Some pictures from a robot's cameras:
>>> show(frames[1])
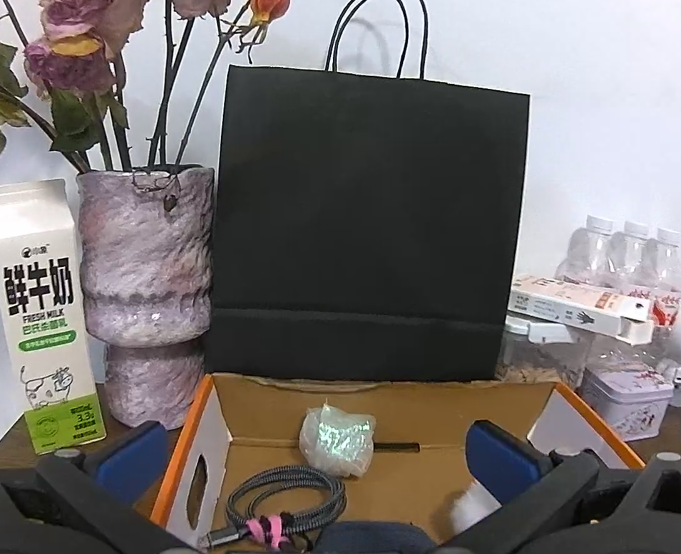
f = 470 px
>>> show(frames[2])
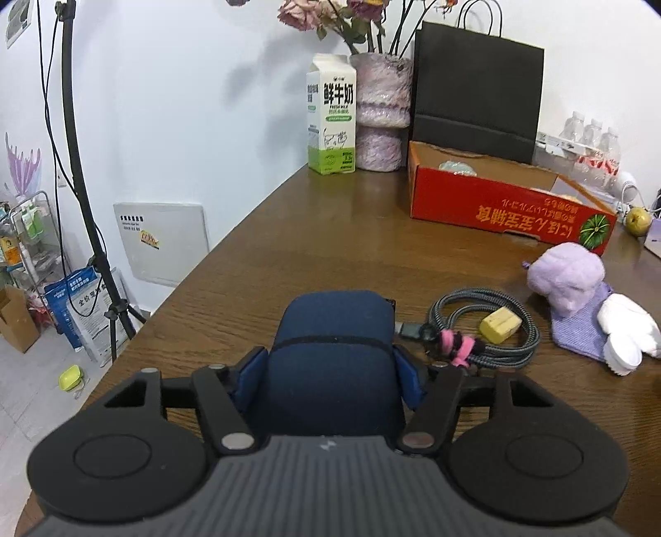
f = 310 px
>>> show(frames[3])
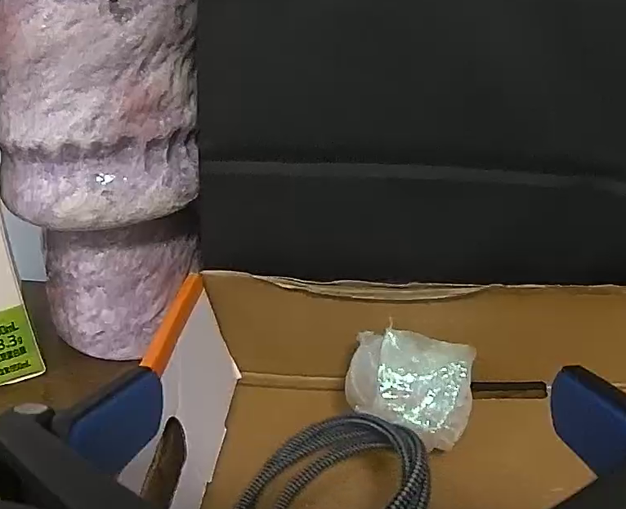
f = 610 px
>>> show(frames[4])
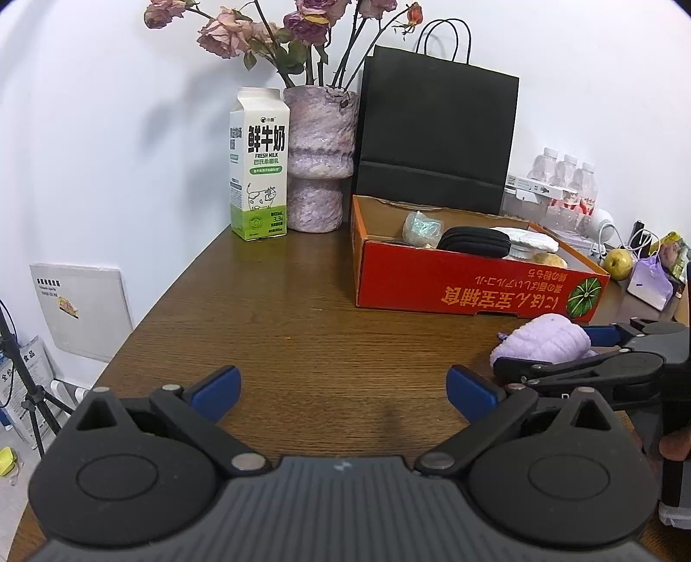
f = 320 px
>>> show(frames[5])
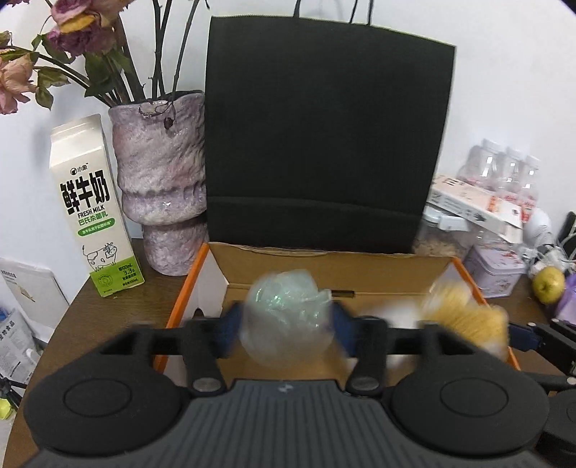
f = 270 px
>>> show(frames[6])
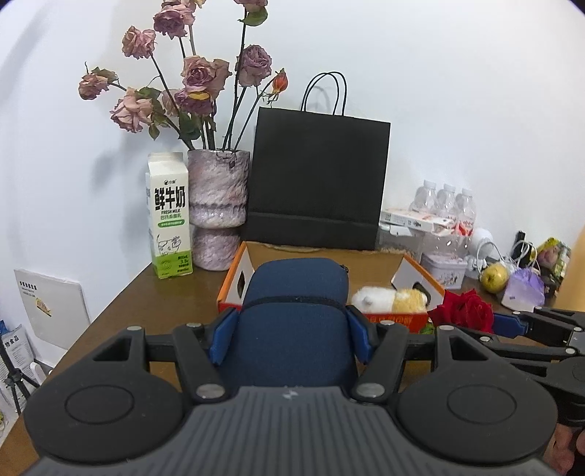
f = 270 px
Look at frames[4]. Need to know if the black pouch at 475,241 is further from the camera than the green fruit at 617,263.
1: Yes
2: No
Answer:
2
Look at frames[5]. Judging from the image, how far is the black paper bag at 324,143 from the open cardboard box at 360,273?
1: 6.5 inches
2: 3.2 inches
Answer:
1
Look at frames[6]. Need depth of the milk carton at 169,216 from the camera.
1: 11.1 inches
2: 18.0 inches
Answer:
2
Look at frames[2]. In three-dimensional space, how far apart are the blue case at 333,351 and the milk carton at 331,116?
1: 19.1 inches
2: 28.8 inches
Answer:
1
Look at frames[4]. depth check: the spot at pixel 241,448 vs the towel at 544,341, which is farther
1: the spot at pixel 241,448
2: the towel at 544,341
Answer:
2
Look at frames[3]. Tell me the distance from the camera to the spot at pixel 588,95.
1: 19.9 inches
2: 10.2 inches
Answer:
2
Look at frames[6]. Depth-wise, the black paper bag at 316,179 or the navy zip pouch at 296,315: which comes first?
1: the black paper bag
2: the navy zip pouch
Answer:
2
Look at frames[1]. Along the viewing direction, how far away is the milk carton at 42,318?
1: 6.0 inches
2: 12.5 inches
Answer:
2
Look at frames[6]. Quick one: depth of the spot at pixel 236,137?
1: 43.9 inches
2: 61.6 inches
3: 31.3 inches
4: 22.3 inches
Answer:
4
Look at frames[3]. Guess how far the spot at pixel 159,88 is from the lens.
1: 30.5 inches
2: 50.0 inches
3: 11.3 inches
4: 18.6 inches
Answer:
3
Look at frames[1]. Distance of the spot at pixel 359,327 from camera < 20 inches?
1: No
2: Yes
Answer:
2
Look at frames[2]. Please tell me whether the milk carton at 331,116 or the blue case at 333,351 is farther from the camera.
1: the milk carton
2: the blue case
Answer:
1
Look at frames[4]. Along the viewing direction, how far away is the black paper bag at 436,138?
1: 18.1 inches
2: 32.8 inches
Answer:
1
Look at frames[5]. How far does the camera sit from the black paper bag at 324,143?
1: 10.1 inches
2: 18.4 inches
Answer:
1
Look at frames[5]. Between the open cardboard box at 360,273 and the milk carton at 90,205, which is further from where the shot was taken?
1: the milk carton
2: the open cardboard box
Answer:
2
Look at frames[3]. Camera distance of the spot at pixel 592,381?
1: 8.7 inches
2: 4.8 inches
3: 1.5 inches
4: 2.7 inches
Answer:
2
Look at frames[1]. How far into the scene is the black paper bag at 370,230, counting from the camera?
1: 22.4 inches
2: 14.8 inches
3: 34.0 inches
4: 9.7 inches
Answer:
2
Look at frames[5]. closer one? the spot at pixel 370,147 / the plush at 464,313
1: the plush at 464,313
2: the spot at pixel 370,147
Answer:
1
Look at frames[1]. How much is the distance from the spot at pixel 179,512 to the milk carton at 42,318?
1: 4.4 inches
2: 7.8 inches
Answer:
2
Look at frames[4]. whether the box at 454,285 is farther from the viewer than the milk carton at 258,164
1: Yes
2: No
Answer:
2
